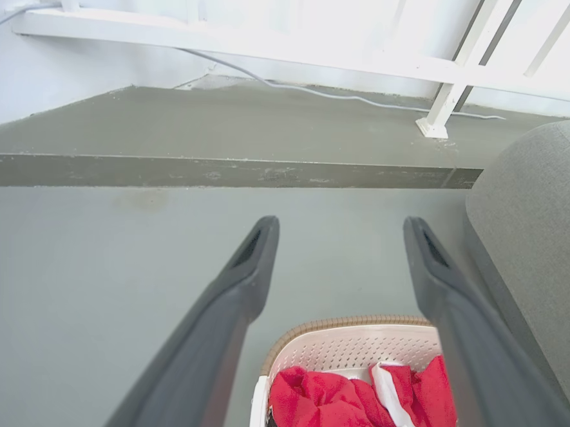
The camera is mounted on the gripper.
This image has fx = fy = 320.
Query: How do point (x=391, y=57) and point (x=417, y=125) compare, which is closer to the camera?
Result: point (x=391, y=57)
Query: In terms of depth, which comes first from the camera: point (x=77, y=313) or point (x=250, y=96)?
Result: point (x=77, y=313)
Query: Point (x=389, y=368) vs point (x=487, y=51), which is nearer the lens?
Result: point (x=389, y=368)
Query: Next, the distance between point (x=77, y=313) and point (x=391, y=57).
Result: around 0.725 m
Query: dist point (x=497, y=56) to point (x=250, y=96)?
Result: around 0.738 m
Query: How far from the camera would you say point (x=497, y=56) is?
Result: around 0.841 m
